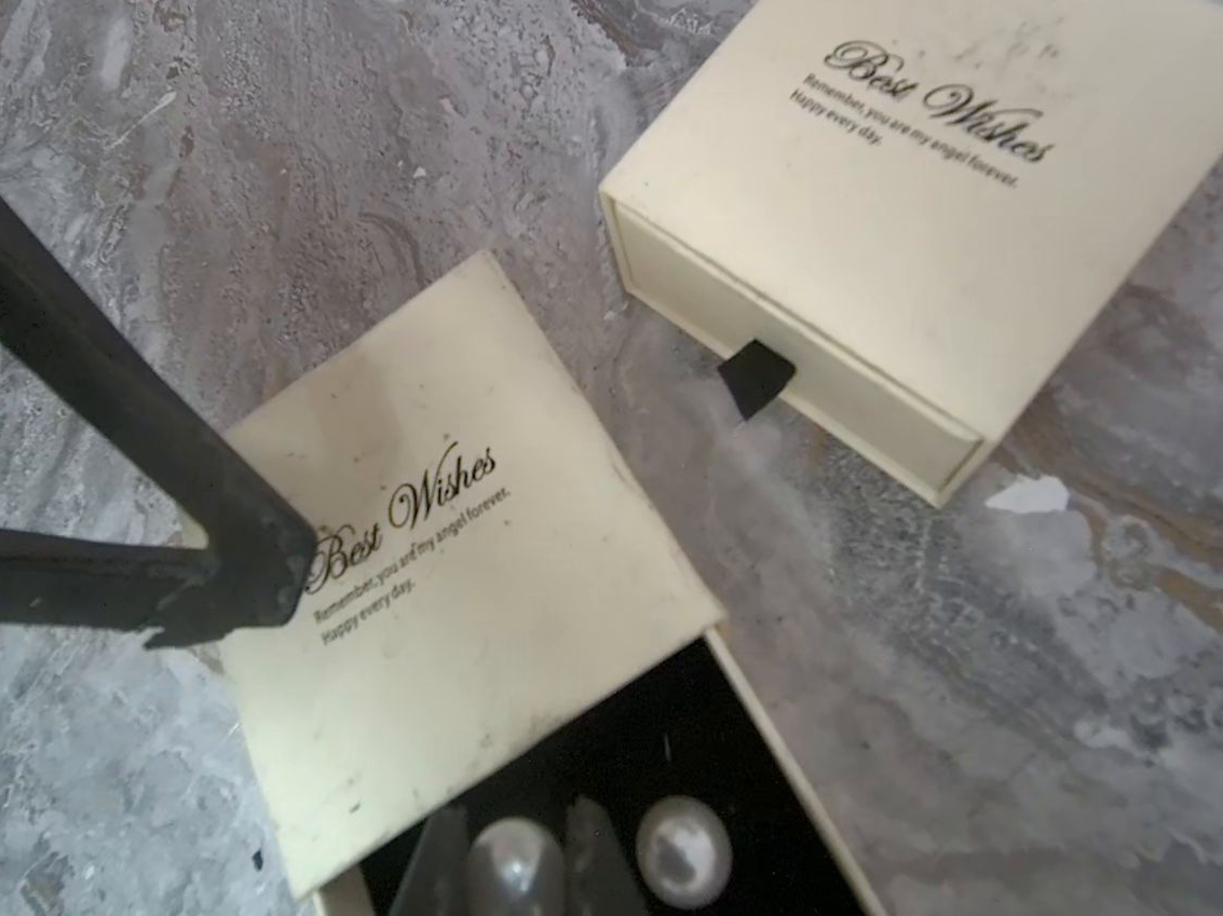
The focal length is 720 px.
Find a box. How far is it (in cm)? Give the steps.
Position in the image: (898, 190)
Edges: (760, 1), (1121, 281)
Size in pixels = sqrt((1121 - 760)**2 + (281 - 1)**2) = 457 px
Physical size ~ 7.9 cm
Depth = focal length * physical size / size in pixels = 720 * 7.9 / 457 = 12.4 cm
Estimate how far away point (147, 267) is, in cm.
21.9
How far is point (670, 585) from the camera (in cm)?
10.9
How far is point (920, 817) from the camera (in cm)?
12.1
